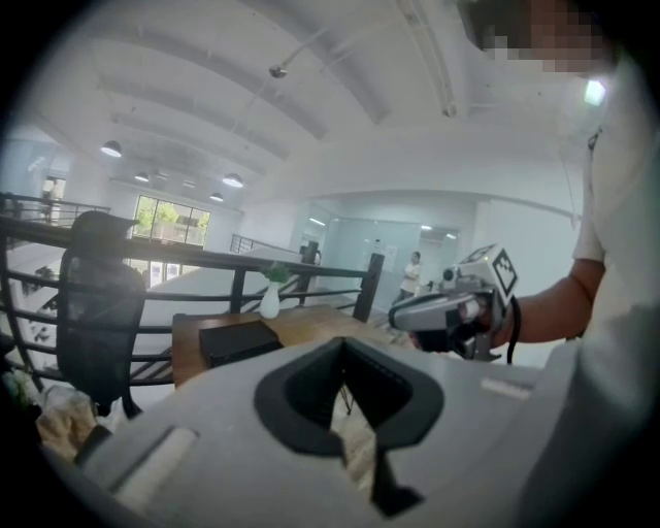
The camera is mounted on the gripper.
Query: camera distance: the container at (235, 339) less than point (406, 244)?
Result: yep
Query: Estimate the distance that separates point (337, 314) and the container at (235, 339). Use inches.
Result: roughly 30.2 inches
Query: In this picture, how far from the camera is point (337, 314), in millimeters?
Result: roughly 1109 millimeters
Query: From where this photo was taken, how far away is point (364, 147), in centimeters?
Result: roughly 235.7 centimeters
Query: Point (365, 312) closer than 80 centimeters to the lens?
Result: nope
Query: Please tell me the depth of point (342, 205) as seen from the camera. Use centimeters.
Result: roughly 471.4 centimeters
